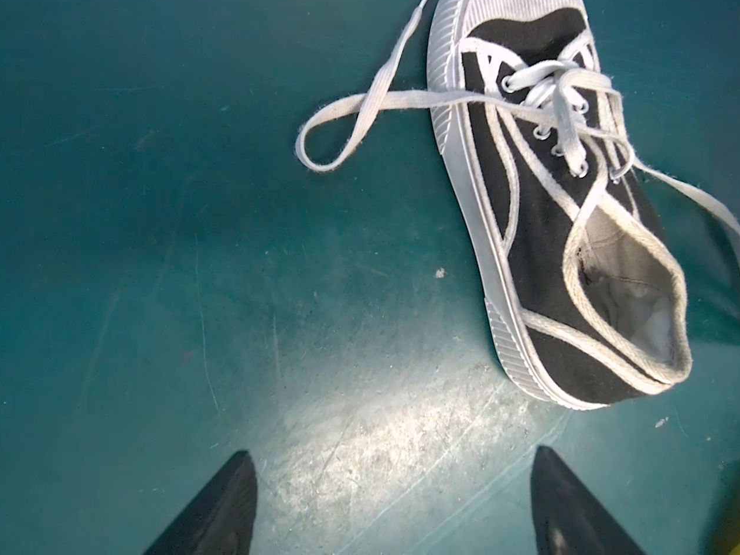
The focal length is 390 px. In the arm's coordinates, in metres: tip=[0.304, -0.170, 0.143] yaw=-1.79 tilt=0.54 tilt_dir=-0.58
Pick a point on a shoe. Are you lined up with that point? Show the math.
Shoe: pixel (549, 307)
Spot straight below the gripper: (338, 340)
Gap right in the image ≈ 0.093 m
Gap up in the image ≈ 0.022 m
Image right, in the arm's axes = (cos(yaw), sin(yaw)) = (cos(-1.79), sin(-1.79)) = (-0.217, -0.976)
Image up, in the arm's axes = (-sin(yaw), cos(yaw)) = (0.976, -0.217)
Move = gap right * image right + gap up * image up = 0.093 * (-0.217, -0.976) + 0.022 * (0.976, -0.217) = (0.001, -0.096) m
New position = tip + move = (0.304, -0.170) + (0.001, -0.096) = (0.305, -0.266) m
Length of the move = sqrt(0.001^2 + (-0.096)^2) = 0.096 m
Lined up (within 0.02 m)? 0.096 >= 0.02, so no
